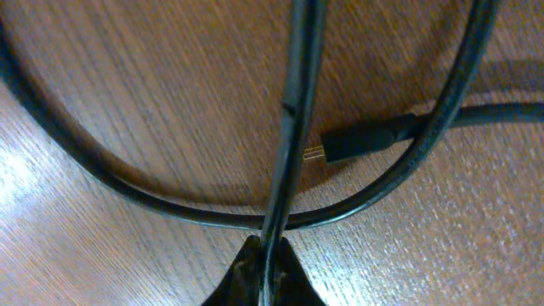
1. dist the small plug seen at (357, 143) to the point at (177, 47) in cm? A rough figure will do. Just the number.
7
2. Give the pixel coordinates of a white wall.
not in frame
